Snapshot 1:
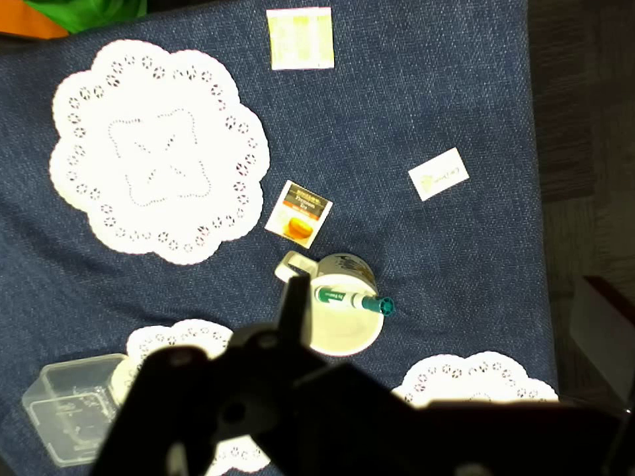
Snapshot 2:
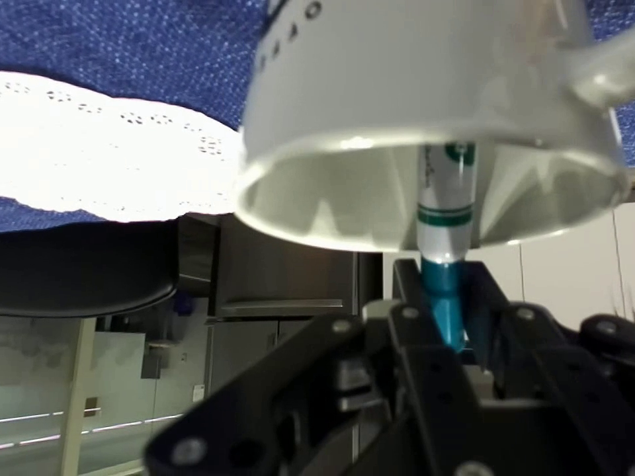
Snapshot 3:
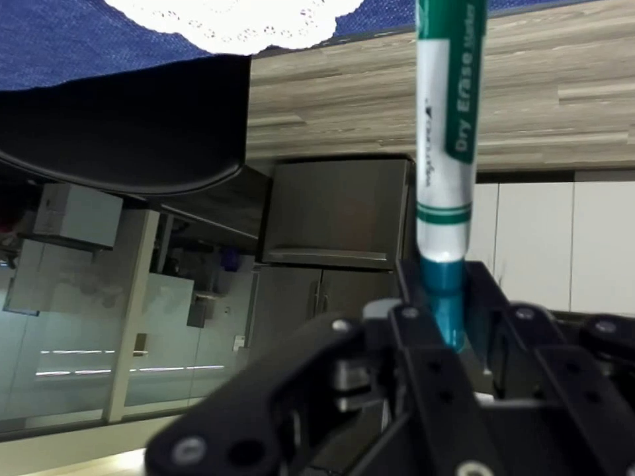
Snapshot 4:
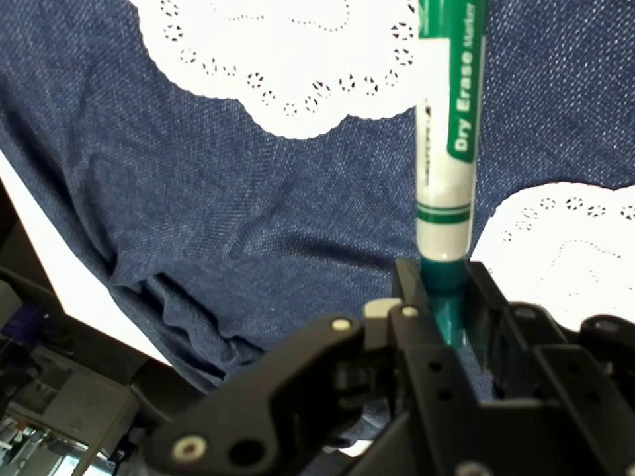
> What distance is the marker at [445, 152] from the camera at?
approximately 0.136 m
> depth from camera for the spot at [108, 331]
approximately 1.082 m
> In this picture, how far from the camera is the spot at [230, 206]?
approximately 0.494 m
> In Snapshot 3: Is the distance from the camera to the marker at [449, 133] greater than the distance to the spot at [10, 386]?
no
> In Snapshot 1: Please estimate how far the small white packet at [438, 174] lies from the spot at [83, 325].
approximately 0.499 m
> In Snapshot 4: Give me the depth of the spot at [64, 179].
approximately 0.595 m
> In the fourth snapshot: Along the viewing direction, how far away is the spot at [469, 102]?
approximately 0.128 m
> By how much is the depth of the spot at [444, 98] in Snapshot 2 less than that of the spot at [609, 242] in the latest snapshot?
0.255 m
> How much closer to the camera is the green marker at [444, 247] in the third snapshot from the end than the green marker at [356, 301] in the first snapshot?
0.366 m
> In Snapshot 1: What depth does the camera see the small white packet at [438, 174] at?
approximately 0.539 m
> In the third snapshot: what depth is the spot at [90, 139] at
approximately 0.846 m
